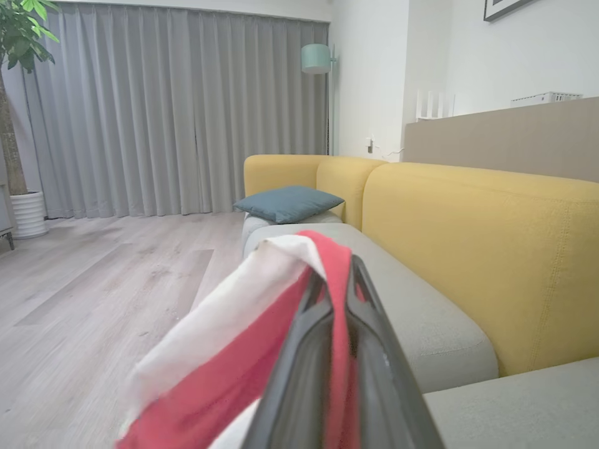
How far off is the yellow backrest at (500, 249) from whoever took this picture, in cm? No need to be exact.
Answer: about 65 centimetres
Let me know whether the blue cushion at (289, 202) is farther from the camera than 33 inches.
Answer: yes
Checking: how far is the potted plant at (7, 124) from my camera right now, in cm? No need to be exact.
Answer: about 261 centimetres
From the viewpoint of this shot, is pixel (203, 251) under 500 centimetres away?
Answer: yes
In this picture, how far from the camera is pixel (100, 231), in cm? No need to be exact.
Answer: about 293 centimetres
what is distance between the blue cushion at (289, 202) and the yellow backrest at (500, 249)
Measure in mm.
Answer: about 1197 millimetres
